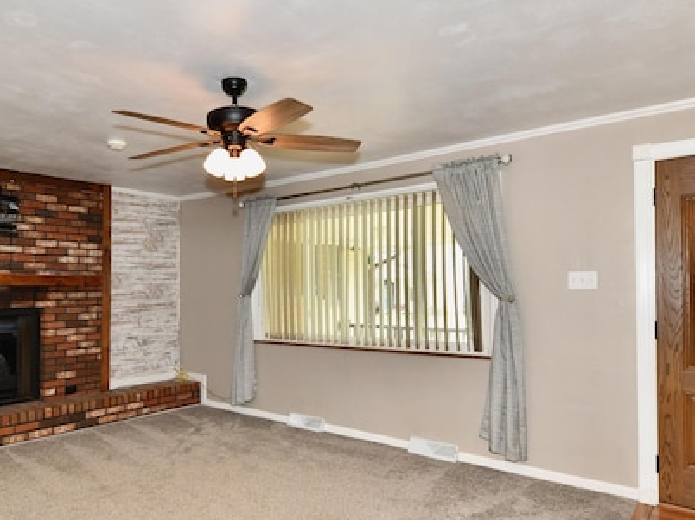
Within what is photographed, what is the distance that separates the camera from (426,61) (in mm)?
2779

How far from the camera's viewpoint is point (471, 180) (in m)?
4.21

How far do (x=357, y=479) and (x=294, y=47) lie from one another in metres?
2.80

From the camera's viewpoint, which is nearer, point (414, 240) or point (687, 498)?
point (687, 498)

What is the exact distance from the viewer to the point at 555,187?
401 cm

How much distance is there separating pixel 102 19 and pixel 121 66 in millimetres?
466

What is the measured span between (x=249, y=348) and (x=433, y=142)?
2658mm

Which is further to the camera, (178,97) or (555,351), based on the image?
(555,351)

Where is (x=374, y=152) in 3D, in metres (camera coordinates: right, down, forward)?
(0.19, -0.85, 4.48)

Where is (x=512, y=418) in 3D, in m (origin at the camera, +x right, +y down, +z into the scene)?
(1.14, 1.13, 3.95)

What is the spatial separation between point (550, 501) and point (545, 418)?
60 centimetres

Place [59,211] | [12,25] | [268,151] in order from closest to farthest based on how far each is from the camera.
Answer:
[12,25] < [268,151] < [59,211]

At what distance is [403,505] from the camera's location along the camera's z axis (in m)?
3.33

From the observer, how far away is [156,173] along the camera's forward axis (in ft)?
16.3

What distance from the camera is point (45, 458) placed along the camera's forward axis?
3.87m

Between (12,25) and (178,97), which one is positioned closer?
(12,25)

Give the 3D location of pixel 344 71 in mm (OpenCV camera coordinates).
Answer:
(-31, -952, 2833)

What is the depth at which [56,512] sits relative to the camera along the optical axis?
2934 mm

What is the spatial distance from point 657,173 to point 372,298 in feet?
7.09

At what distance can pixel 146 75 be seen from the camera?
8.85ft

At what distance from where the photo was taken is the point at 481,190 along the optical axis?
13.7 ft

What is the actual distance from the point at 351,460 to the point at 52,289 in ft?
10.7

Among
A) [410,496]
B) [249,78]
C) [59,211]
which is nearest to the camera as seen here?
[249,78]
